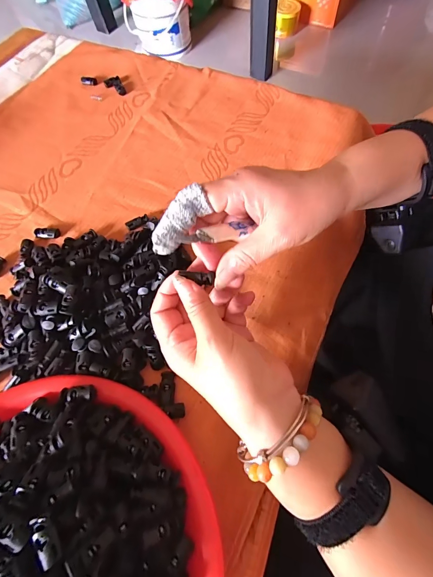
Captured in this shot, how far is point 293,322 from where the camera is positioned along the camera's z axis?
305mm

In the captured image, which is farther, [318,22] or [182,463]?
[318,22]

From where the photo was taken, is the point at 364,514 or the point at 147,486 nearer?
the point at 364,514

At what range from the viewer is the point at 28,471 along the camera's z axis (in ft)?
0.74

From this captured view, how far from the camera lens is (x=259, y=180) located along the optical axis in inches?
7.72

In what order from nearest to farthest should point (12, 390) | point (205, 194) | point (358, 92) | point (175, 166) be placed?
point (205, 194), point (12, 390), point (175, 166), point (358, 92)

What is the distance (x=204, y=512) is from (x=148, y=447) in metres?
0.06

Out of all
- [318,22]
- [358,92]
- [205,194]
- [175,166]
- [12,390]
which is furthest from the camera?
[358,92]

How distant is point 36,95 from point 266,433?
1.963 ft

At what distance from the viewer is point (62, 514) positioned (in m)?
0.21

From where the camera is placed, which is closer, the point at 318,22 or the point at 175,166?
the point at 175,166

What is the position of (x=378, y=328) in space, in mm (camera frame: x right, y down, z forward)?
(184, 42, 340)

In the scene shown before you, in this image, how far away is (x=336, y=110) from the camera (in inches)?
15.81

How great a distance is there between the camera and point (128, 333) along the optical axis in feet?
0.96

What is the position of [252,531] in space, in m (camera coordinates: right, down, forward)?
(0.030, 0.190, 0.261)

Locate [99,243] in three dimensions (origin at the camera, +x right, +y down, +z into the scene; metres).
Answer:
(-0.131, -0.055, 0.348)

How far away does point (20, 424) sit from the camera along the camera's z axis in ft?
0.84

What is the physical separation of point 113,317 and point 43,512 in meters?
0.14

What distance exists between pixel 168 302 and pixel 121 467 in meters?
0.12

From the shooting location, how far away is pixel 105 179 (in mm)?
400

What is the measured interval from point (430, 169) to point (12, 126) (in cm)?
55.6

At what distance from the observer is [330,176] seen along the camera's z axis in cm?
20.0
